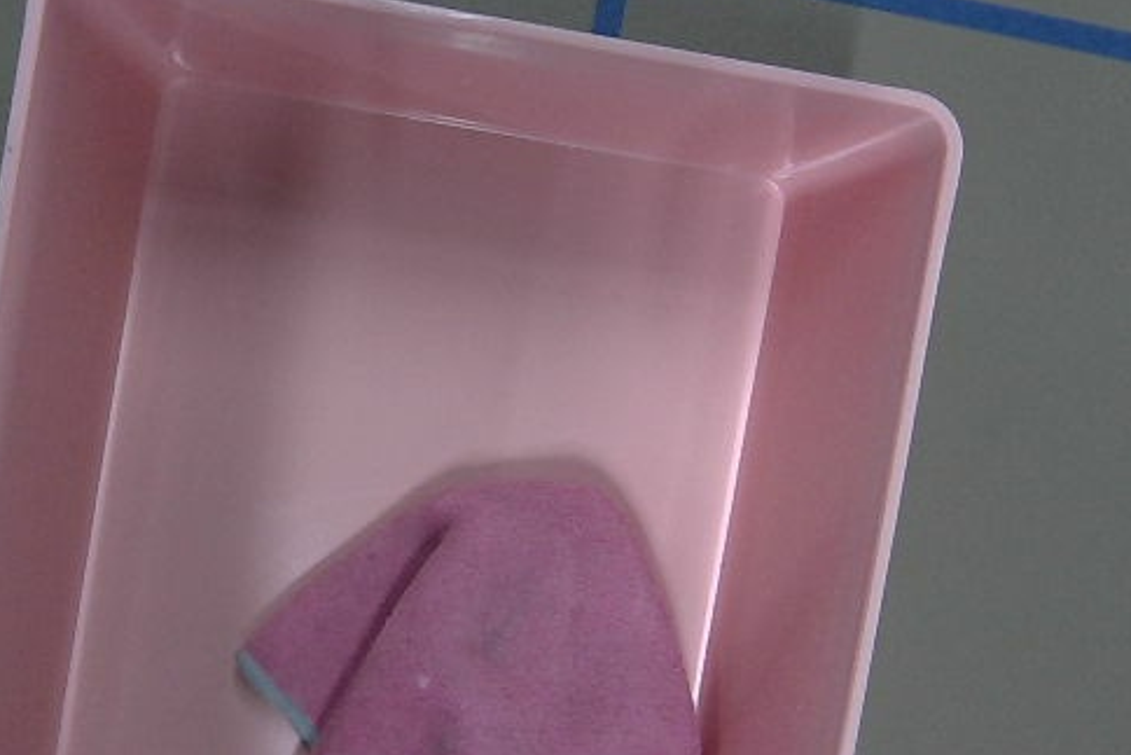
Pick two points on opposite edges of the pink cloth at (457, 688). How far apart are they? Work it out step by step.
Real size ~ 15.0 cm
Edge pixels: (255, 688), (688, 688)
Size in pixels = 688 - 255 = 433 px
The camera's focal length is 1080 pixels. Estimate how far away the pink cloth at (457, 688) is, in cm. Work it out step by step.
Distance = focal length * real size / size in pixels = 1080 * 15.0 / 433 = 37.4 cm
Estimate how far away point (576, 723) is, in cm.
35.9
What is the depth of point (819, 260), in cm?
35.0
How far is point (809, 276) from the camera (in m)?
0.356
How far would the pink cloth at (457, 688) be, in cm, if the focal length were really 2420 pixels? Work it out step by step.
Distance = focal length * real size / size in pixels = 2420 * 15.0 / 433 = 83.8 cm
